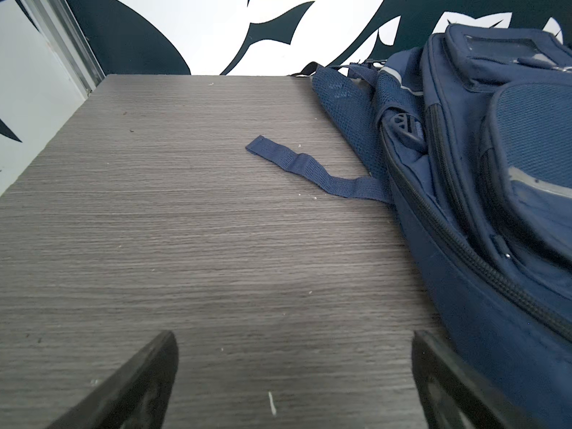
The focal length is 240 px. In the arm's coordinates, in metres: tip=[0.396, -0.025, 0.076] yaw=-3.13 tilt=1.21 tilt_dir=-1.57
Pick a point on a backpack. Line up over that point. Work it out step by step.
Backpack: pixel (518, 195)
Spot straight below the gripper: (286, 379)
Offset right in the image ~ 0.131 m
Offset up in the image ~ 0.071 m
Image right, in the arm's axes = (cos(yaw), sin(yaw)) = (cos(-3.13), sin(-3.13)) = (-1.000, -0.012)
Image up, in the arm's axes = (-sin(yaw), cos(yaw)) = (0.012, -1.000)
Move = offset right * image right + offset up * image up = 0.131 * (-1.000, -0.012) + 0.071 * (0.012, -1.000) = (-0.130, -0.073) m
Goal = tip + move = (0.396, -0.025) + (-0.130, -0.073) = (0.266, -0.098) m
Length of the move = sqrt((-0.130)**2 + (-0.073)**2) = 0.149 m
Lined up to begin with (within 0.02 m)? 0.149 >= 0.02, so no
